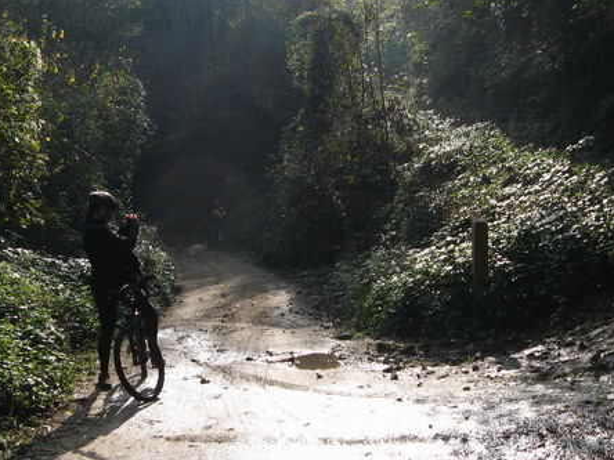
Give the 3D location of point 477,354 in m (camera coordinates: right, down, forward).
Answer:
(1.93, 1.43, 8.51)

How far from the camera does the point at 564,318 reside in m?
8.66

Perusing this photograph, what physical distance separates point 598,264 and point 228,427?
17.2 ft

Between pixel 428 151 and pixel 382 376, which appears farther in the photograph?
pixel 428 151

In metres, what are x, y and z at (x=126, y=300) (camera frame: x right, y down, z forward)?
(-1.95, 0.76, 7.67)

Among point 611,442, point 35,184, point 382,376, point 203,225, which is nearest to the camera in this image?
point 611,442

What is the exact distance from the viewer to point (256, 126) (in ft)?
122

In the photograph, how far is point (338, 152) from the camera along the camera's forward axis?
2063cm

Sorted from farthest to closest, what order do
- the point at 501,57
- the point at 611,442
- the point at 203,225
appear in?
the point at 203,225
the point at 501,57
the point at 611,442

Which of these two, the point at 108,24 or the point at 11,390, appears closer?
the point at 11,390

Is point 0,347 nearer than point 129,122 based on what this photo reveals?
Yes

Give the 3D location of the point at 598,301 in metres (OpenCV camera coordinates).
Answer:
(3.30, 0.83, 8.69)

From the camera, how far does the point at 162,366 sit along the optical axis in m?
7.58

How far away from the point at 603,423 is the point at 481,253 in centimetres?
428

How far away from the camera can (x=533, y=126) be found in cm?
2001

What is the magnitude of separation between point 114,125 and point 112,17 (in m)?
16.1

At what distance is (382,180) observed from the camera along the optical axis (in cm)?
1968

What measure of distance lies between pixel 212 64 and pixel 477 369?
3452 centimetres

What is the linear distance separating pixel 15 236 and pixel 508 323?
8.77 m

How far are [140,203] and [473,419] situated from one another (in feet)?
111

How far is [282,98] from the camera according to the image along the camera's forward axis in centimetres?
3612

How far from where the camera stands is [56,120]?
17.4m

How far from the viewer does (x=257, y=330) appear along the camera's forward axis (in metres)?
11.4
